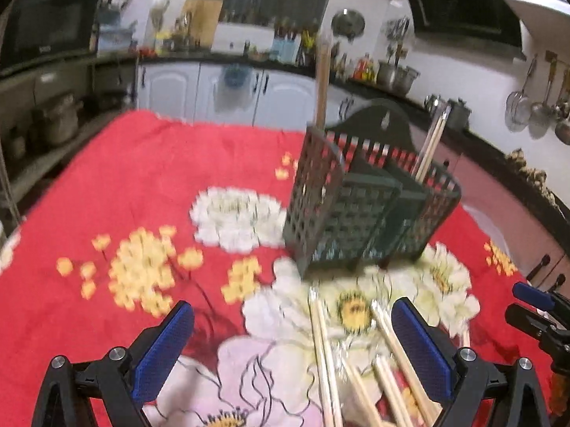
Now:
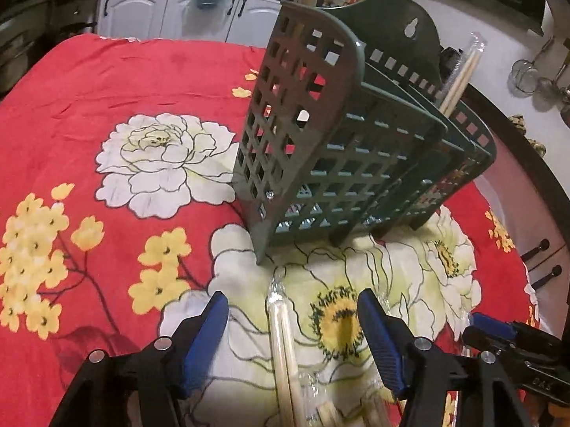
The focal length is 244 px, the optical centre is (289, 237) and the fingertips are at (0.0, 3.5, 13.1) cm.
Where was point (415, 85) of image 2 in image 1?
[397, 157]
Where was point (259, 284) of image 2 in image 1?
[303, 289]
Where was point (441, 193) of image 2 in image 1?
[426, 229]
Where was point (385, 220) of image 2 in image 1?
[386, 255]
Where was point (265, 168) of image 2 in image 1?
[305, 223]
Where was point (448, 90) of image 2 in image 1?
[423, 154]
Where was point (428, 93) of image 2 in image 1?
[409, 160]
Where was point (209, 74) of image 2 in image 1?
[253, 155]
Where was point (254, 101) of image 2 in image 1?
[296, 184]
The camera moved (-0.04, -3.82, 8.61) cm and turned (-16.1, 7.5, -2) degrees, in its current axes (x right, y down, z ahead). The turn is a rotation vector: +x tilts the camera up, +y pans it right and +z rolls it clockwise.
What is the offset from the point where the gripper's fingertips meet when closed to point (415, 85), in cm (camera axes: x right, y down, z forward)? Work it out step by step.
Match in image 1: (397, 157)
Lens distortion: too large to triangulate
Depth by eye ≈ 14.4 cm
Right of the camera ≈ 9.9 cm
Down from the camera ≈ -12.0 cm
Offset = (right, down, depth) − fingertips = (9.9, -12.0, 14.4) − (0.0, 3.5, 13.1) = (9.9, -15.5, 1.3) cm
Between the fingers? no
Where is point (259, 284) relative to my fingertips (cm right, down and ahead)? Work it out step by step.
Match in image 1: (303, 289)
Lens distortion: small
Without the rotation = (303, 289) rotated by (16.1, -7.5, 2) degrees = (270, 219)
Parallax in y = 219 − 284 = -65 px
Pixels from centre = 219 − 237 = -18 px
Depth = (focal length × move down − pixels from centre × move ahead) / parallax = (244 × (-3.82) − (-18) × 8.61) / (-65) = (-932.08 − (-154.98)) / (-65) = -777.1 / (-65) = 12.0 cm
Right of the camera = (x − centre x) × depth / focal length = (259 − 289) × 12.0 / 244 = -1.5 cm
Down from the camera = (y − centre y) × depth / focal length = (284 − 237) × 12.0 / 244 = 2.3 cm
Offset = (right, down, depth) − fingertips = (-1.5, 2.3, 12.0) − (0.0, 3.5, 13.1) = (-1.5, -1.2, -1.1) cm
Between the fingers? maybe
